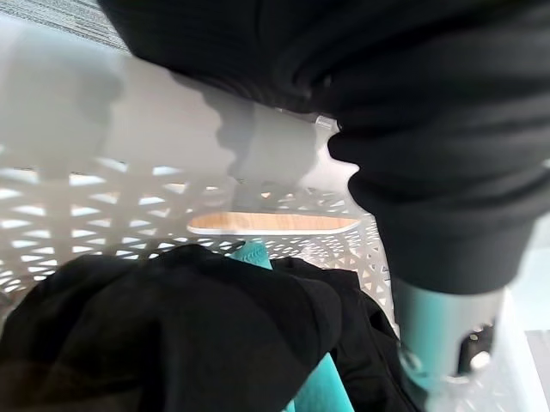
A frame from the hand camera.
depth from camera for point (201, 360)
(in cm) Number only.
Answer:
7.7
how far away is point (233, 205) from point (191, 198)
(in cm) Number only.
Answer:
1.7
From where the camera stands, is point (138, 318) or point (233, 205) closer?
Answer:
point (138, 318)
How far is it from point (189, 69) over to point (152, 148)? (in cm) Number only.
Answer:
2.1
